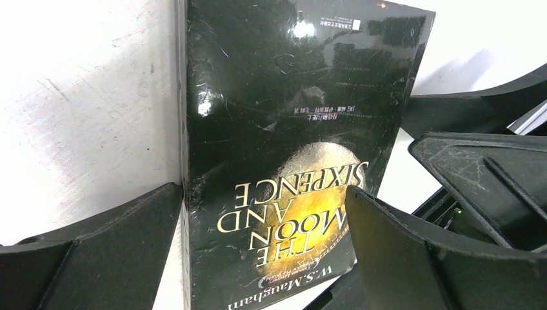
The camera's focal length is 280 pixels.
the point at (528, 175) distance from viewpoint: 0.137 m
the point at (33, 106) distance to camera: 0.104 m
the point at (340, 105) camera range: 0.157 m
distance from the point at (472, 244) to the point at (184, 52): 0.116 m
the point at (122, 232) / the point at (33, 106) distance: 0.061 m
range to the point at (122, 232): 0.092 m
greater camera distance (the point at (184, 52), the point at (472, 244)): the point at (184, 52)
